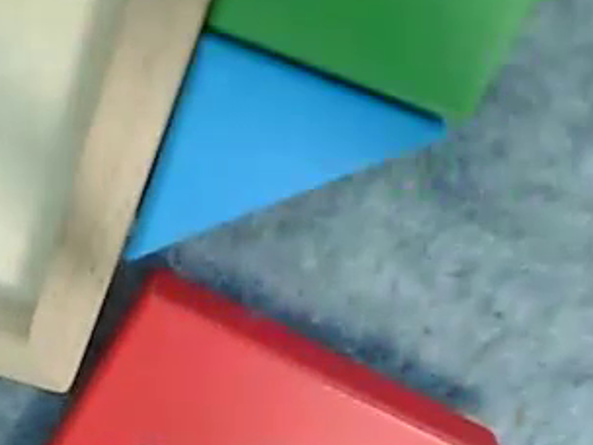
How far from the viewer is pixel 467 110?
0.385ft

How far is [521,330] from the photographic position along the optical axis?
0.147 m

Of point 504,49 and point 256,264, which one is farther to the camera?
point 256,264

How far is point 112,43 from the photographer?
0.114 m

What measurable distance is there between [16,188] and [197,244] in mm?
29

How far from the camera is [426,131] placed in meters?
0.119

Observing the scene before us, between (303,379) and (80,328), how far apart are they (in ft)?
0.120

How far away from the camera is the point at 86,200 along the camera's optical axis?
0.124 m

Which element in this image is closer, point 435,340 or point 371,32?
point 371,32

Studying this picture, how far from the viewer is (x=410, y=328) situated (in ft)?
0.483

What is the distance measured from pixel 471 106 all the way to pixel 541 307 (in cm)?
4.3

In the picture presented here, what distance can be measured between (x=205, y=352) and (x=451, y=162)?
0.155 ft

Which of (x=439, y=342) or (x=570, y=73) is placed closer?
(x=570, y=73)

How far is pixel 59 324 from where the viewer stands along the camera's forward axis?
135mm

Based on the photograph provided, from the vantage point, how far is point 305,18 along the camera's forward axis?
0.362 feet

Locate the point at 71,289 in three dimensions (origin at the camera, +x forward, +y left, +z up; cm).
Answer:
(13.1, 3.4, -1.0)

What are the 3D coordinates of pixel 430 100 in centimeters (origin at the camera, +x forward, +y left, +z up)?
(11.6, -1.7, 1.5)

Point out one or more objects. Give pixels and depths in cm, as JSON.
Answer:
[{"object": "light-blue triangle", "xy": [244, 141], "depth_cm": 11.9}, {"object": "red triangle", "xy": [237, 414], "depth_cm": 14.5}]
